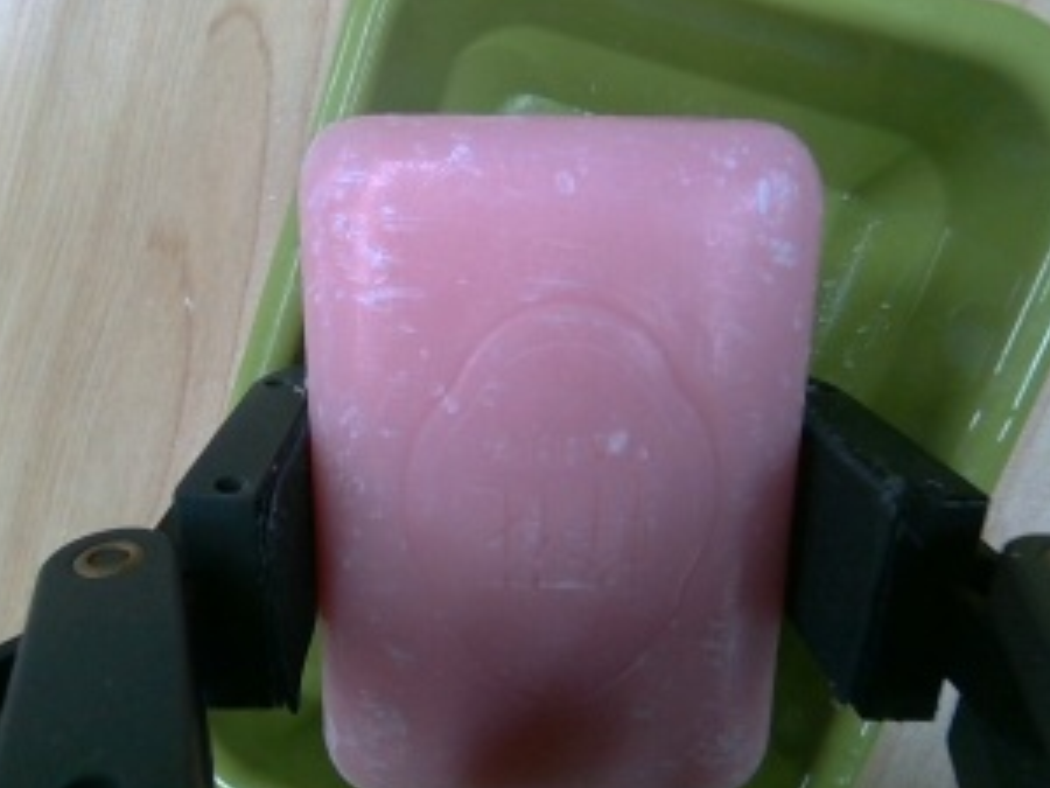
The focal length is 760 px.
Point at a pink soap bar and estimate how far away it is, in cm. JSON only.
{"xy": [561, 260], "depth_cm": 6.3}
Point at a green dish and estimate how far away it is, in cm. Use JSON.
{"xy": [943, 103], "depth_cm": 8.9}
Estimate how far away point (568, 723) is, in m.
0.074
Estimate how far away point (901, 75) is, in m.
0.089
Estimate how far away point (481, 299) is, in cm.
6.4
